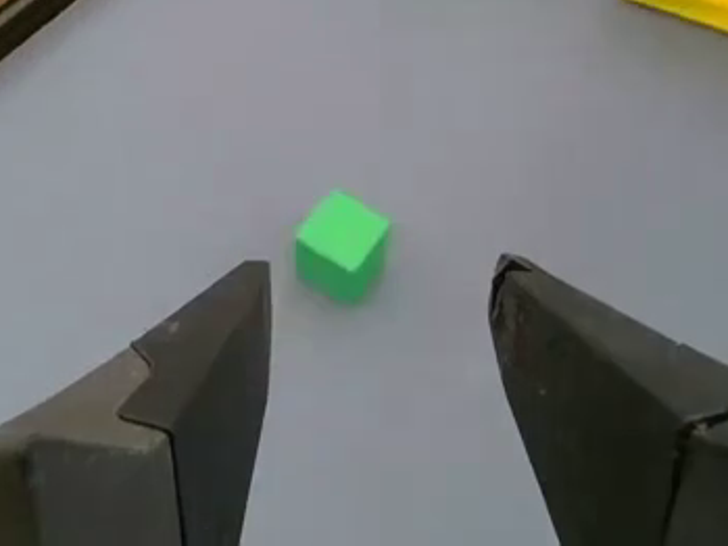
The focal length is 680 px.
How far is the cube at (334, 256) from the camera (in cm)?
29.0
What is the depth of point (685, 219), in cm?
31.6
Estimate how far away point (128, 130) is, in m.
0.349
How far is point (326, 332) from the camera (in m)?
0.279
